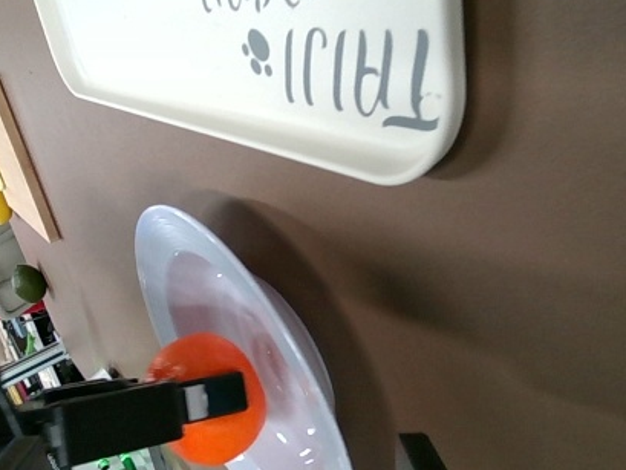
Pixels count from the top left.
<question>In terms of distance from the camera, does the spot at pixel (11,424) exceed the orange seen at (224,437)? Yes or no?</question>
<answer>No.</answer>
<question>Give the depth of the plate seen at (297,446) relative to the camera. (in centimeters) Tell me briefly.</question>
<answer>Roughly 35 cm from the viewpoint.</answer>
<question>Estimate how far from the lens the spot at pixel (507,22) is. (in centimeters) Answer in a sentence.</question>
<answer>It's about 15 cm away.</answer>
